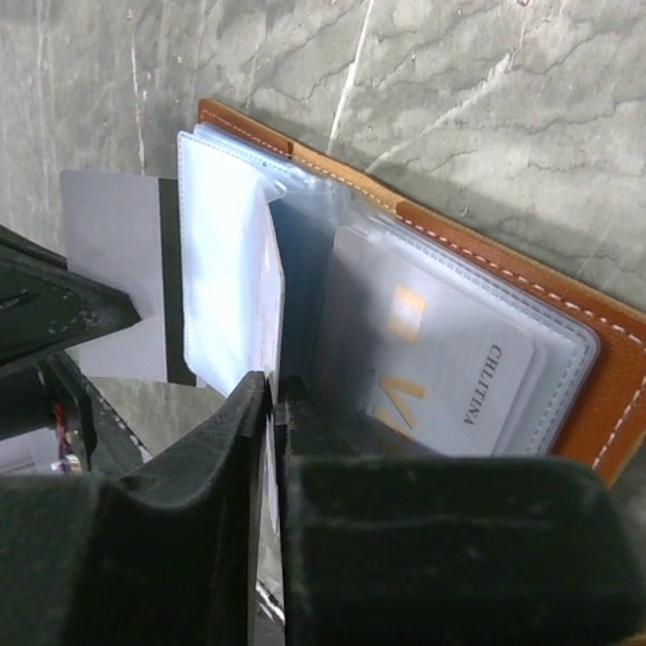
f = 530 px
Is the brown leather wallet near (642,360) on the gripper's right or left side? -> right
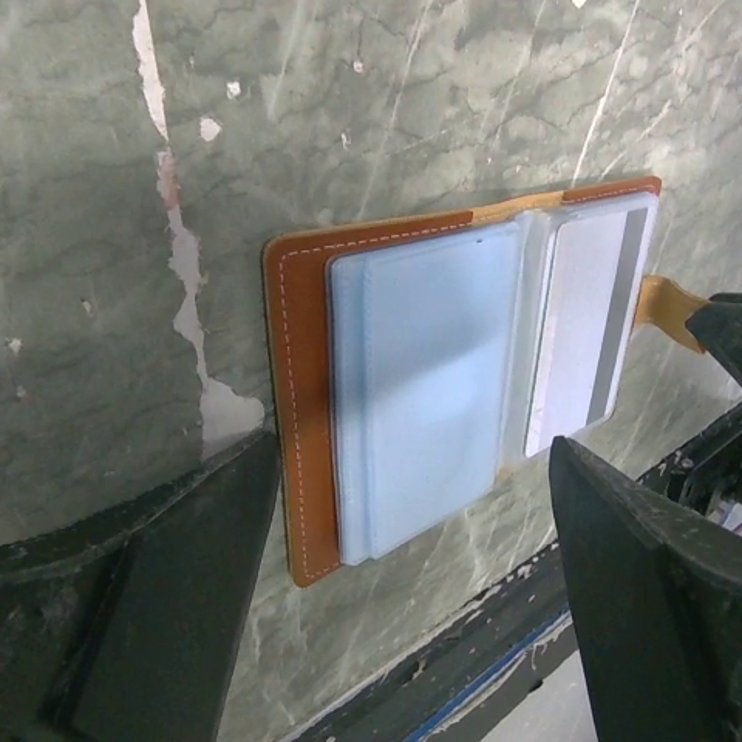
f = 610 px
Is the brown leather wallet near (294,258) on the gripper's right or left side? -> left
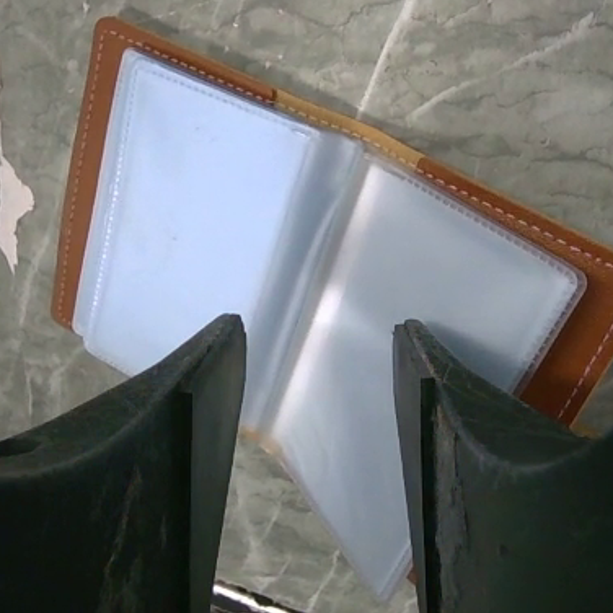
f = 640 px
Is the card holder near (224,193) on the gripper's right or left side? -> left
